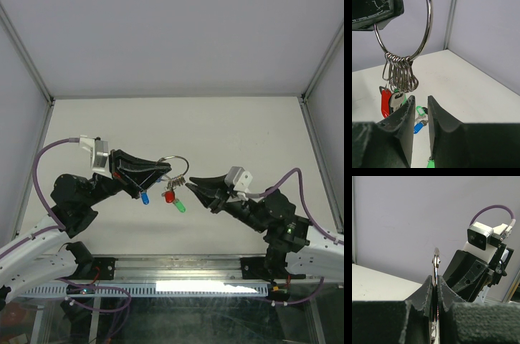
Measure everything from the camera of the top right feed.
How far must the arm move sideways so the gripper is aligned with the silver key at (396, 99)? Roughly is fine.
Looks like 32 millimetres to the left.

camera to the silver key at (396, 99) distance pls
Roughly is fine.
Estimated at 179 millimetres.

